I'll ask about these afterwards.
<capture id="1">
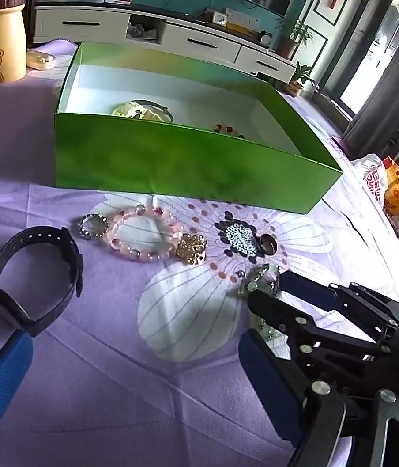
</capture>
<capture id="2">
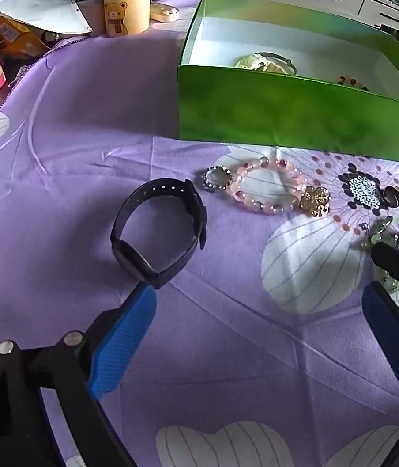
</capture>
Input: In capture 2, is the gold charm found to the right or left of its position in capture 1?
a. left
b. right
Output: b
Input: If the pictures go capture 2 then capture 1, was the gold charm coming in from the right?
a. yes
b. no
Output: a
